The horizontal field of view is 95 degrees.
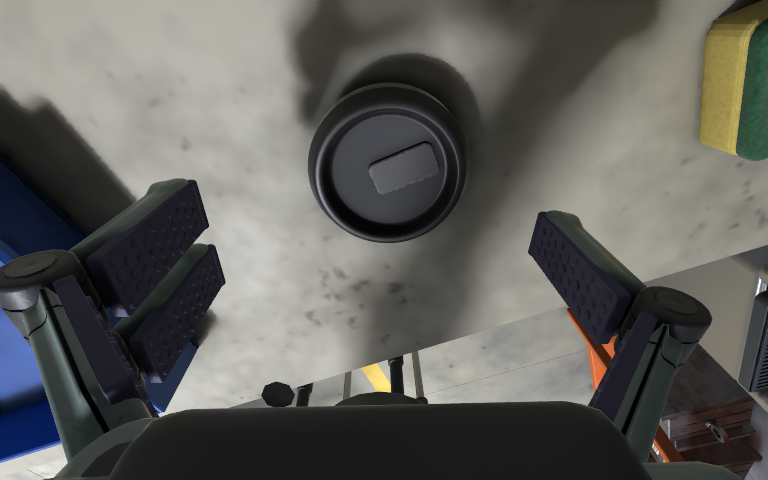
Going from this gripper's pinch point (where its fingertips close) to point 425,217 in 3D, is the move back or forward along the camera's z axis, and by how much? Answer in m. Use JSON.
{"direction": "forward", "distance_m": 0.057}

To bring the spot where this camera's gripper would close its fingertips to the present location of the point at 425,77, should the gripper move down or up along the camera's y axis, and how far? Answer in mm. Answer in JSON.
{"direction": "up", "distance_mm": 79}

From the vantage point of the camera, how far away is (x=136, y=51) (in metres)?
0.17

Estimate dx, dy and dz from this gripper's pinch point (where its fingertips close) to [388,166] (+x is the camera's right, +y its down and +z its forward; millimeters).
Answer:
(6, -34, 40)

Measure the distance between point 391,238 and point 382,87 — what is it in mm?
75

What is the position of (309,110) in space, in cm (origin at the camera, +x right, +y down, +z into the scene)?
(-3.9, -6.7, 18.2)

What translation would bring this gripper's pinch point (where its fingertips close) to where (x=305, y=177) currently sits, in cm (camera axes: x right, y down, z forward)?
(-4.2, -3.3, 6.8)

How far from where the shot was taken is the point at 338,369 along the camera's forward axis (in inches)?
11.45

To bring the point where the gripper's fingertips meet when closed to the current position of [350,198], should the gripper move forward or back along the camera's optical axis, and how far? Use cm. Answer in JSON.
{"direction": "forward", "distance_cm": 5.2}

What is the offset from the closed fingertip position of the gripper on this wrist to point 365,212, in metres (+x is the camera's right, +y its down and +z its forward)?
(-0.006, -0.012, 0.057)

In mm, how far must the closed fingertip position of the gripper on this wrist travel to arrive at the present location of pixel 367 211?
58

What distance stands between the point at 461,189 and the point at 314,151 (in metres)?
0.07

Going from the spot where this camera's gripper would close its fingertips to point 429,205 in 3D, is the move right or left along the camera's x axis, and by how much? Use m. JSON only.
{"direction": "right", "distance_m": 0.028}

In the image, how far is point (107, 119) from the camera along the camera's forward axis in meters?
0.18

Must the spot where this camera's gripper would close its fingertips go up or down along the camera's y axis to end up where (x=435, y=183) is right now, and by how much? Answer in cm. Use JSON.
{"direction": "up", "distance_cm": 2.7}

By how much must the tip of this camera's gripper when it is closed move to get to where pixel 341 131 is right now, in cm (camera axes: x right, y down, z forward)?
(-1.6, -4.7, 2.8)

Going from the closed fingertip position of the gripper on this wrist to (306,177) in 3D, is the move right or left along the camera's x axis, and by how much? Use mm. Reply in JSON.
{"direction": "left", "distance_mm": 41}

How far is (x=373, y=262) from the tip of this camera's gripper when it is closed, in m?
0.10

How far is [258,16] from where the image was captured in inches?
6.28

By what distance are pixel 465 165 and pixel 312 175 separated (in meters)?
0.07
